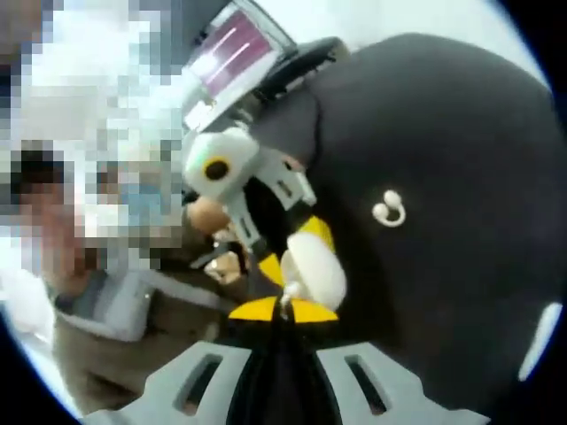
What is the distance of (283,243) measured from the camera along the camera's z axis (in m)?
0.167

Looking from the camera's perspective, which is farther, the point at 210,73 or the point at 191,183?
the point at 210,73

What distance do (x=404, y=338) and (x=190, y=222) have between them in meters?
0.375

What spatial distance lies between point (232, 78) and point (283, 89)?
1.899 feet

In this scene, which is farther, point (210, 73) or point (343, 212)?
point (210, 73)

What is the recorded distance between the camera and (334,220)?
0.176m

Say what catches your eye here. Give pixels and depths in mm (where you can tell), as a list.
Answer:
- table (461, 133)
- case (314, 261): 104 mm
- loose earphone (389, 209): 142 mm

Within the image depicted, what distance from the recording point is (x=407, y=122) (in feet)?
0.557

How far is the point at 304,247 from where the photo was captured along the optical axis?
0.363 ft

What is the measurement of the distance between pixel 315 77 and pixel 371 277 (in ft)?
1.777

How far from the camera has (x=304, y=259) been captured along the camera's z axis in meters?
0.107

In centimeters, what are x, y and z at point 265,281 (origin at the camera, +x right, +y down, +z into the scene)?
(-2.0, 7.3, 19.4)

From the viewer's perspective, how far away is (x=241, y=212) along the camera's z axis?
0.627 ft

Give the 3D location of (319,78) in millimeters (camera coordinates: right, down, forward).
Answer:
(99, -374, 413)

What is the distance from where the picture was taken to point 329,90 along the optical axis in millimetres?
332

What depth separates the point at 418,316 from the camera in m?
0.088

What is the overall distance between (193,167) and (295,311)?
136 millimetres
